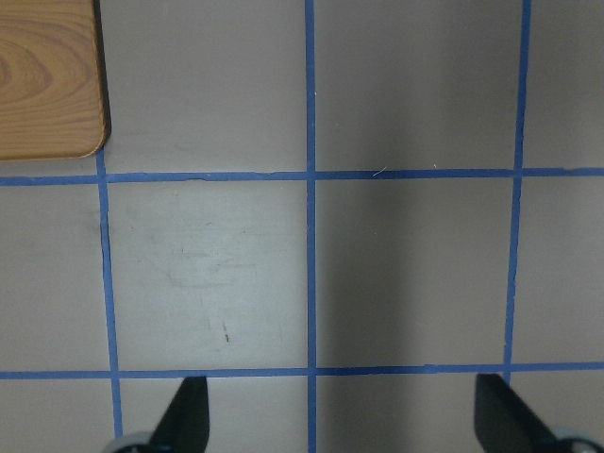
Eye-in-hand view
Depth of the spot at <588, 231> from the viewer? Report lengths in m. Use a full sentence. The camera is separated from the spot at <588, 231> by 0.518 metres.
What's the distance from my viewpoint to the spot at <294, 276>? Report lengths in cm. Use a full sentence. Measured from the camera, the spot at <294, 276> is 52.1 centimetres away.
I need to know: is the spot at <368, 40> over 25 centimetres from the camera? Yep.
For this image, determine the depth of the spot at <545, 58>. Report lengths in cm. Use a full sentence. The camera sees the spot at <545, 58> at a depth of 49.3 centimetres.
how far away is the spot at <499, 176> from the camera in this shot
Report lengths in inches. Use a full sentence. The distance between the lens and the spot at <499, 176> is 20.0 inches.
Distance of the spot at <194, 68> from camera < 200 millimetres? Nope.
